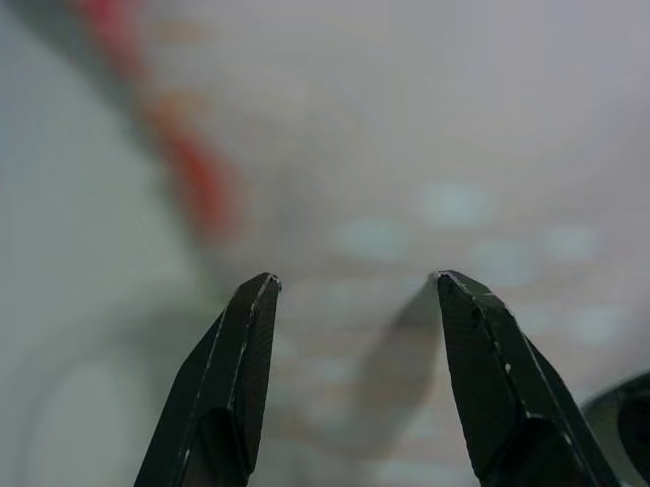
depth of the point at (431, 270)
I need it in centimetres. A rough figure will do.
~11 centimetres.
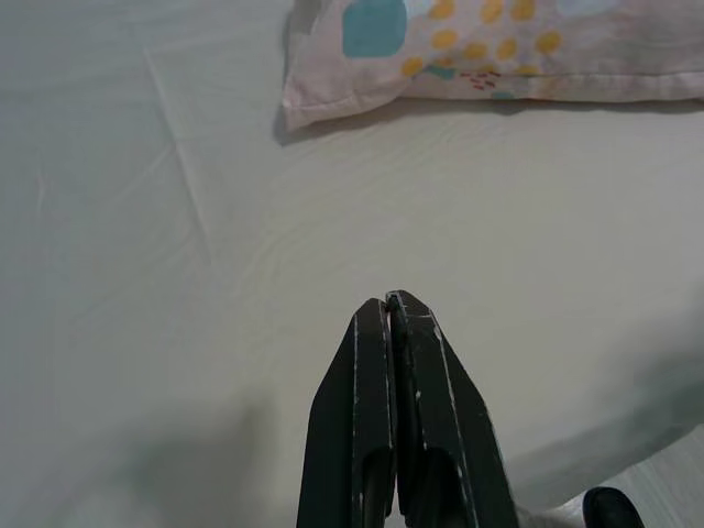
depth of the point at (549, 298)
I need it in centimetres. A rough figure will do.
~30 centimetres.
